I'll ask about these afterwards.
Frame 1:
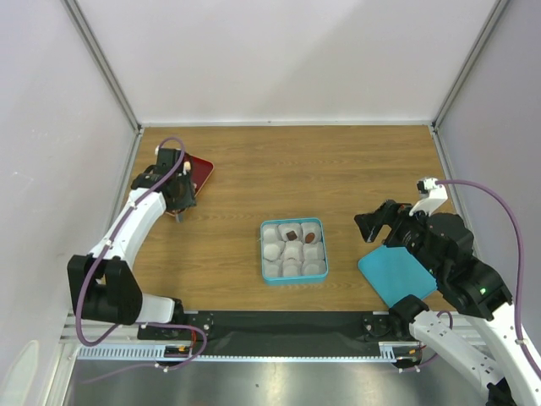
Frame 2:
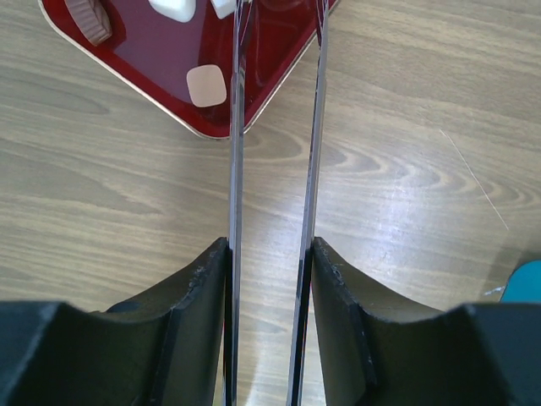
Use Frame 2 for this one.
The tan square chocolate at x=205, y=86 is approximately 26 mm in width.
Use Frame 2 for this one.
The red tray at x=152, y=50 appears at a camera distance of 240 mm.
